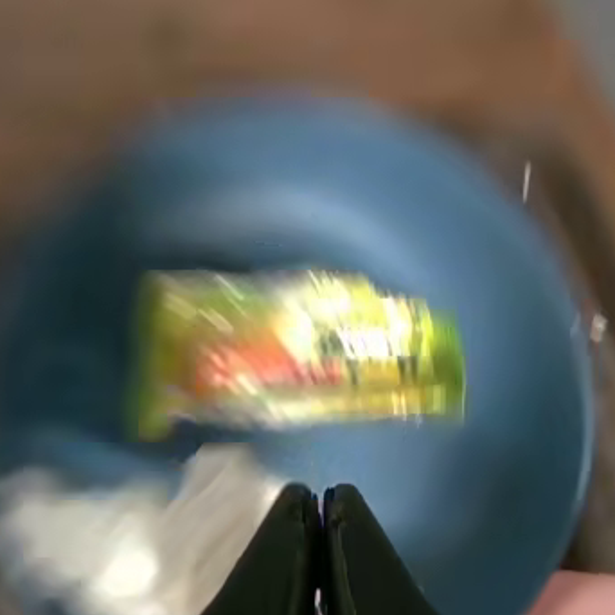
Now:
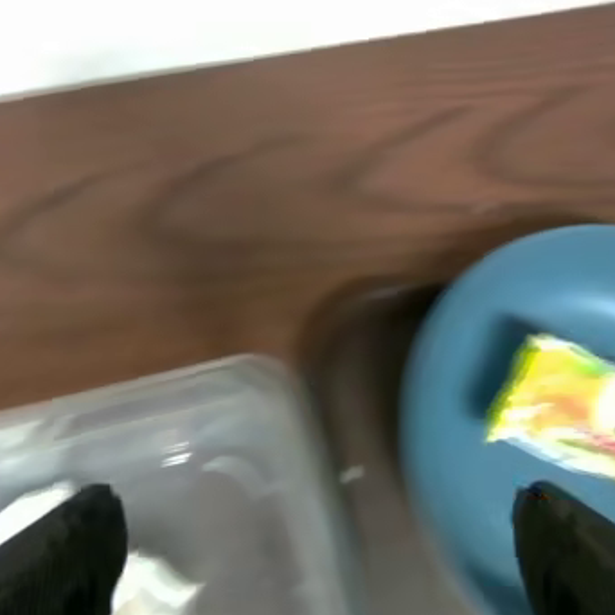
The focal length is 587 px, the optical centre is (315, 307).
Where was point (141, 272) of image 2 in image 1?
out of view
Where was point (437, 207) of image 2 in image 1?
[99, 95]
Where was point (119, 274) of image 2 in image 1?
out of view
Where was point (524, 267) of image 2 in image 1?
[176, 161]
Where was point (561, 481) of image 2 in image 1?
[263, 431]
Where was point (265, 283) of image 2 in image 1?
out of view
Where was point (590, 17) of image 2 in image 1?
out of view
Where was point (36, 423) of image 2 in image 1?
out of view
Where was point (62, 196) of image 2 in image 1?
out of view
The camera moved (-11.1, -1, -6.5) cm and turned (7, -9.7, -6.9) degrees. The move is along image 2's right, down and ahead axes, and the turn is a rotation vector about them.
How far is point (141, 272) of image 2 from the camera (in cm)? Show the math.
In image 1: out of view, so can't triangulate
Depth: about 31.6 cm
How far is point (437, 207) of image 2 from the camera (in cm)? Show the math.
In image 1: (99, 95)
Lens distortion: small
Corrected for the turn = (99, 95) rotated by (-7, 9.7, 6.9) degrees = (232, 163)
Parallax in x = 232 - 437 = -205 px
Pixels from centre = 232 - 315 = -83 px
Depth = (focal length * move right - pixels from centre * move ahead) / parallax = (587 * (-11.1) - (-83) * (-6.5)) / (-205) = (-6515.7 - 539.5) / (-205) = -7055.2 / (-205) = 34.4 cm
